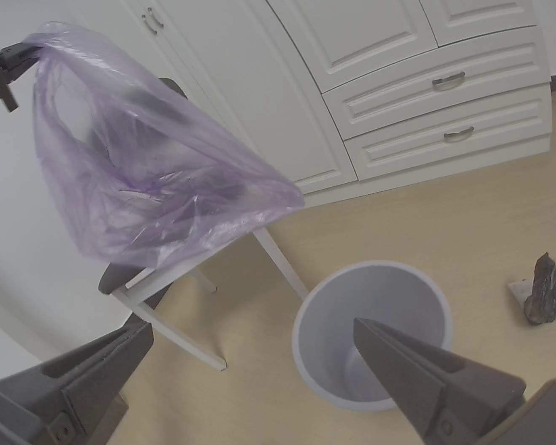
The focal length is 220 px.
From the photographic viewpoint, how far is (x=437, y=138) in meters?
0.638

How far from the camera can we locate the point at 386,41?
495 mm

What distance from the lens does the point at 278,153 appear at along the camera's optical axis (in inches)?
34.59

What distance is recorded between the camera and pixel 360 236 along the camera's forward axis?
0.752 metres

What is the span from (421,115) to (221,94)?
0.719 m

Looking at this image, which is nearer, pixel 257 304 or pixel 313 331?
pixel 313 331

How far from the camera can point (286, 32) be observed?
55.0 cm

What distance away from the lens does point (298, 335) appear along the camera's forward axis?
32.6cm

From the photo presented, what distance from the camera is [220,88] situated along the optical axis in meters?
0.737

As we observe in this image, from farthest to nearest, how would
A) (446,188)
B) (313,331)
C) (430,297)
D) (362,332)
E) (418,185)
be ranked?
1. (418,185)
2. (446,188)
3. (313,331)
4. (430,297)
5. (362,332)

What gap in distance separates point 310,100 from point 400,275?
0.620 meters

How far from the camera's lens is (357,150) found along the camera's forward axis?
0.769m

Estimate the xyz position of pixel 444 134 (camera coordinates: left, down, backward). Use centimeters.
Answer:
(-57.0, -28.5, -61.8)

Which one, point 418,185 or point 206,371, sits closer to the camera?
point 206,371

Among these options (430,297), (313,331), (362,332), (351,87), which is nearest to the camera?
(362,332)

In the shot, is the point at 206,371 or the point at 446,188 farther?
the point at 446,188

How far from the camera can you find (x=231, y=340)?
2.178 ft

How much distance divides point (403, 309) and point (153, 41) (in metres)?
1.185

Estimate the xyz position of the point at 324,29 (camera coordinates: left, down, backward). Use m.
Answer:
(-0.158, -0.570, -0.520)

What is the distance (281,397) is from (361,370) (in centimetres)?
20.0

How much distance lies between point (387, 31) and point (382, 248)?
2.124 feet

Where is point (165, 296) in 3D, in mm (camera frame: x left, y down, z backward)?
(596, 407, -1055)

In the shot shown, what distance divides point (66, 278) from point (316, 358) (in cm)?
103.9
